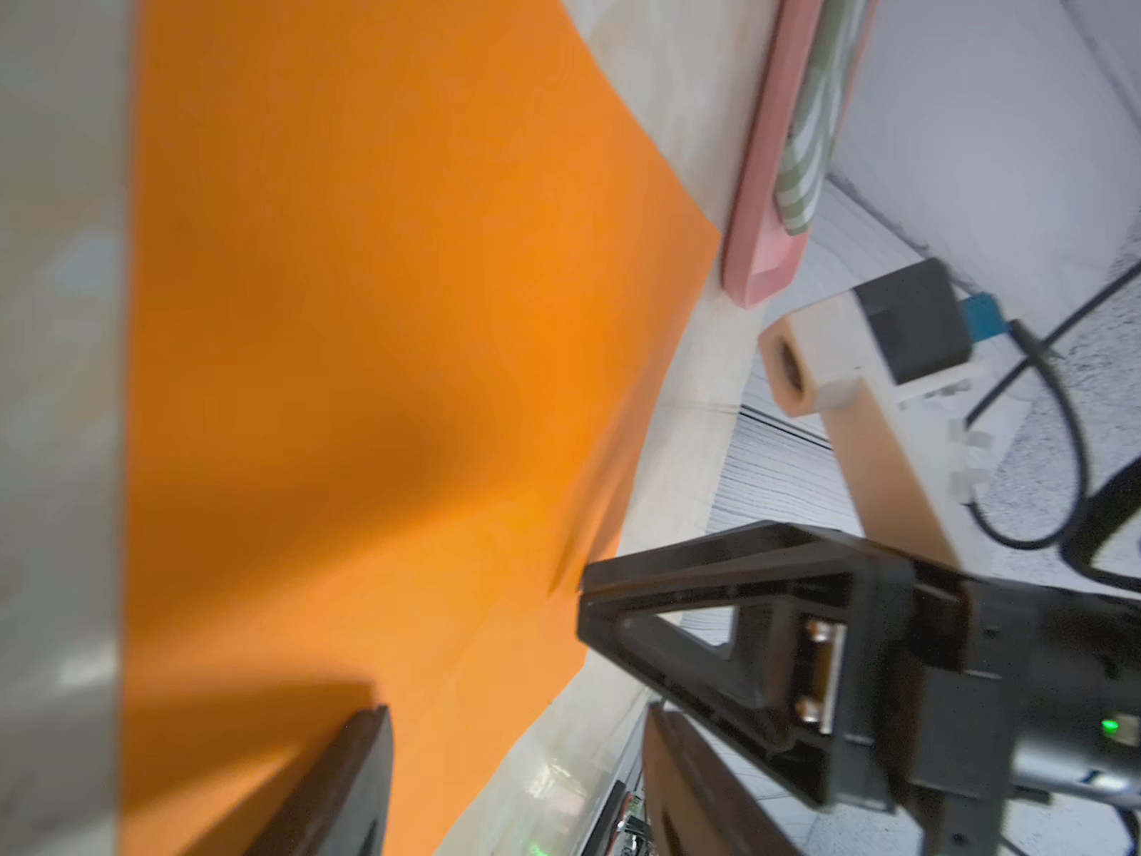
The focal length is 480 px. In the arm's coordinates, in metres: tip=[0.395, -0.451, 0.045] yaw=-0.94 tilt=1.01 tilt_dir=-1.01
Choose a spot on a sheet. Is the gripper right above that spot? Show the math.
Sheet: at (361, 333)
Where the gripper would land: (422, 668)
Offset right in the image: about -0.003 m
Offset up in the image: about 0.072 m
Image right, in the arm's axes = (cos(yaw), sin(yaw)) = (cos(-0.94), sin(-0.94)) = (0.590, -0.808)
Image up, in the arm's axes = (-sin(yaw), cos(yaw)) = (0.808, 0.590)
Move = offset right * image right + offset up * image up = -0.003 * (0.590, -0.808) + 0.072 * (0.808, 0.590) = (0.056, 0.045) m
Goal = tip + move = (0.395, -0.451) + (0.056, 0.045) = (0.451, -0.406) m
Distance to move = sqrt(0.056^2 + 0.045^2) = 0.072 m
Lined up (within 0.02 m)? 0.072 >= 0.02, so no
